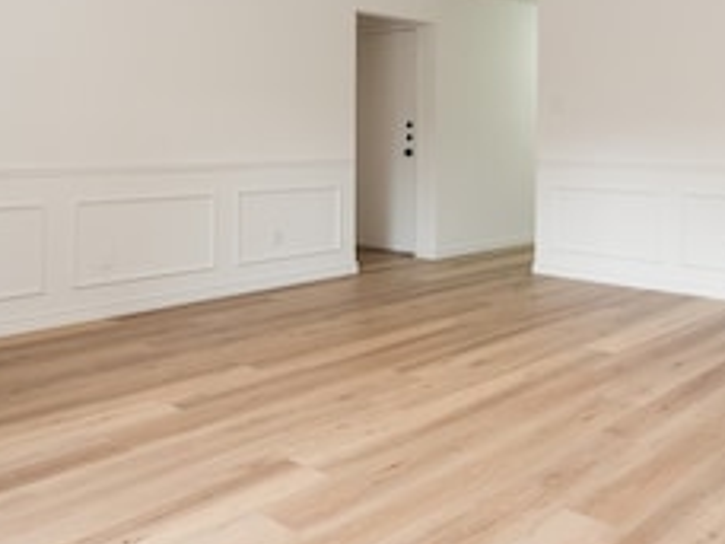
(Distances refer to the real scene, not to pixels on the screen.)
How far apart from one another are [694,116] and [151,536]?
4305 mm

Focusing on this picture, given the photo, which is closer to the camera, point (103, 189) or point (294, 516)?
point (294, 516)

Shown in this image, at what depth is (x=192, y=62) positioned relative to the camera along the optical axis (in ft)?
17.4

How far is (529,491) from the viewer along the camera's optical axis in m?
2.57

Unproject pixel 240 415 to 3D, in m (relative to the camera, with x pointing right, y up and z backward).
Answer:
(-0.43, -0.52, -3.39)

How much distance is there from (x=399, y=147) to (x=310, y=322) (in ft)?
9.23

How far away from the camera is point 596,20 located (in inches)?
221

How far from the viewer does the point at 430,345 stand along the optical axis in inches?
168

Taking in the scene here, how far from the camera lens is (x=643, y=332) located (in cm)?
436

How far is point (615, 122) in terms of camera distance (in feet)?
18.5

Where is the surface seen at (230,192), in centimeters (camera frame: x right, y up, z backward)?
(-85, 60, -564)

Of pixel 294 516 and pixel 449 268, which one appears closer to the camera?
pixel 294 516

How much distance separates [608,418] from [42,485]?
197cm

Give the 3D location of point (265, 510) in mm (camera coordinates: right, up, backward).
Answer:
(-247, -667, -2580)

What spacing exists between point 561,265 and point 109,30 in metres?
3.61

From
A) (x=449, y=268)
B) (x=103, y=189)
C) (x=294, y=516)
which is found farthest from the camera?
(x=449, y=268)

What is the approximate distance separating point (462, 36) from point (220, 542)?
5.47 m

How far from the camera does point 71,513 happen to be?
2663 millimetres

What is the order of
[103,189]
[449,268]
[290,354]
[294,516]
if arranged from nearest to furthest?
[294,516], [290,354], [103,189], [449,268]

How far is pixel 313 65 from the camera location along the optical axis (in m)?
5.94

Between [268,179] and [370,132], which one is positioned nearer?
[268,179]

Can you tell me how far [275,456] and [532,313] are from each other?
2.37 meters

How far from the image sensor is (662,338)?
4217 mm
